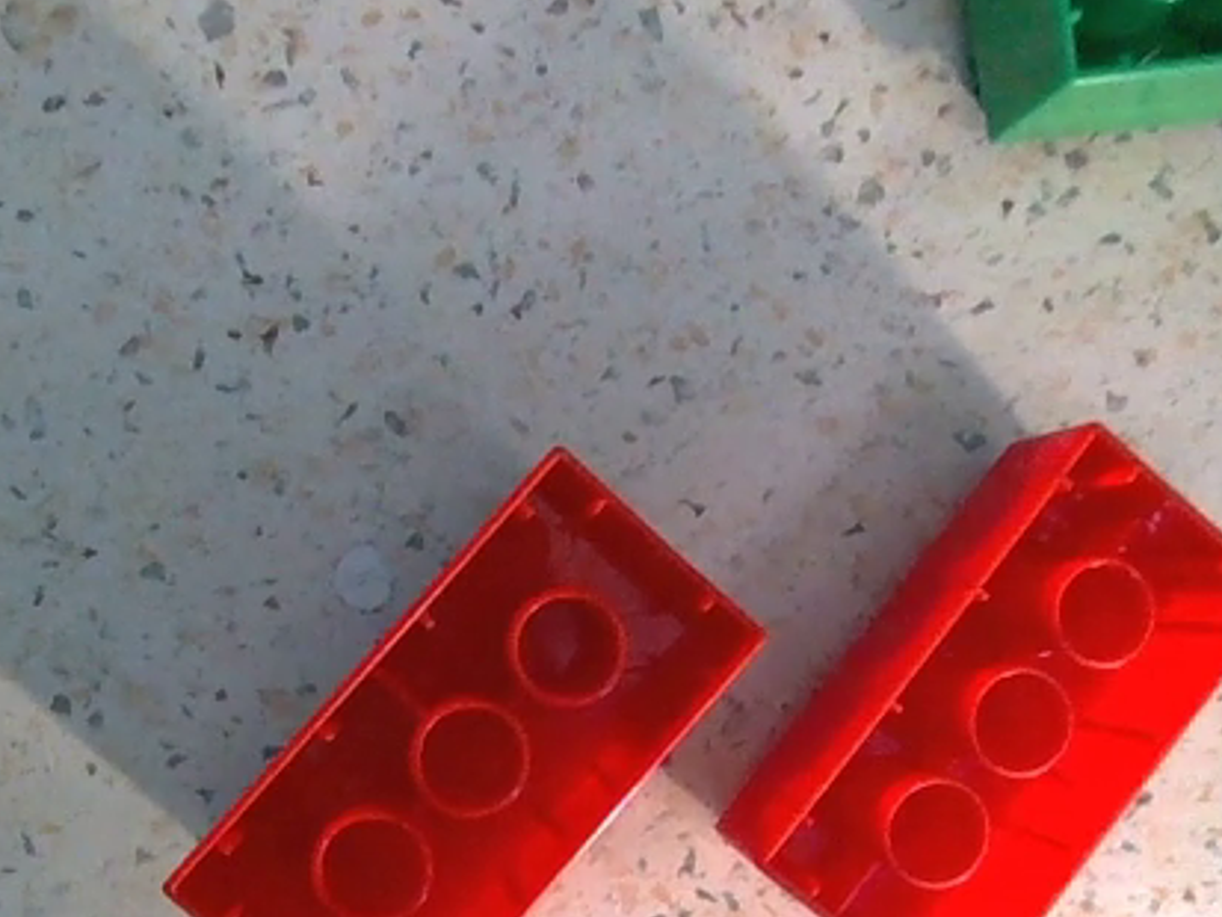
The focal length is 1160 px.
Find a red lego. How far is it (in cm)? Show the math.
Location: (1054, 643)
Opposite edges: (882, 610), (1127, 801)
Size in the image = √((1127 − 882)² + (801 − 610)²) = 311 px
True size ≈ 3.5 cm
Distance = focal length × true size ÷ size in the image = 1160 × 3.5 ÷ 311 = 13.1 cm
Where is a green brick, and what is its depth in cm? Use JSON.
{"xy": [1114, 22], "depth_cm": 13.5}
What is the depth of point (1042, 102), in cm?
13.4
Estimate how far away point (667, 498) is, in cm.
14.9
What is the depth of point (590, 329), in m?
0.147
